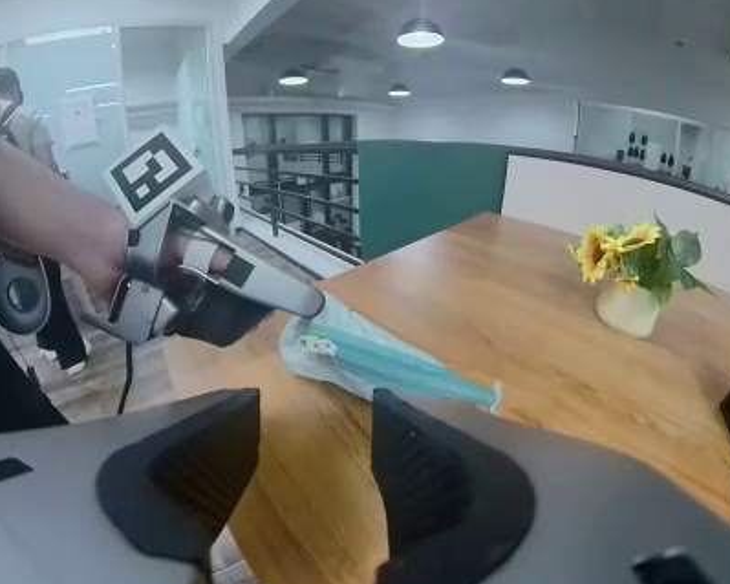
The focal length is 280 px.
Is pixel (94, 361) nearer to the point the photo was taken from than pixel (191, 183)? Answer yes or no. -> no
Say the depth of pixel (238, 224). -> 117.6 in.
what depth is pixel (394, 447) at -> The camera is 3.3 in from pixel (394, 447).
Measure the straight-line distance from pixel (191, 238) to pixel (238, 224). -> I'd say 127.0 in.
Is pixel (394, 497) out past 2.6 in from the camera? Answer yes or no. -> yes
